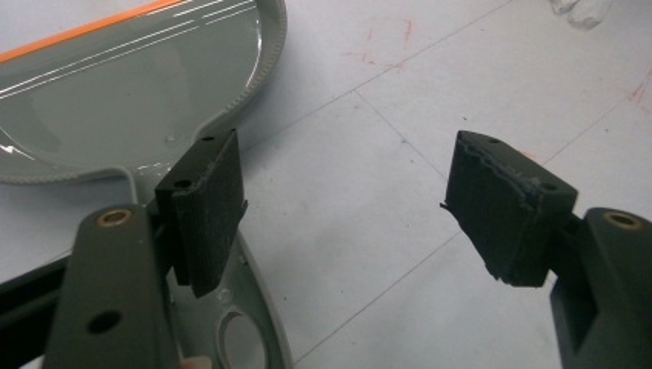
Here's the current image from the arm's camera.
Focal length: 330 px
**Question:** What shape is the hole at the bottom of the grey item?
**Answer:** The hole is a rounded oval.

**Question:** Given the surface at column 505, row 157 and the surface at column 394, row 69, return the one closer to the camera.
**Answer:** The surface at column 505, row 157.

**Question:** What's the distance to the dustpan seen at column 114, row 100 from the camera position (inches)?
**Answer:** 7 inches.

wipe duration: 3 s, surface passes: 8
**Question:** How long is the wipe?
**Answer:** The wipe lasts 3 seconds.

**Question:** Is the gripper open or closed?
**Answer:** It's open.

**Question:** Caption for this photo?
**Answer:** Black gripper over a white surface

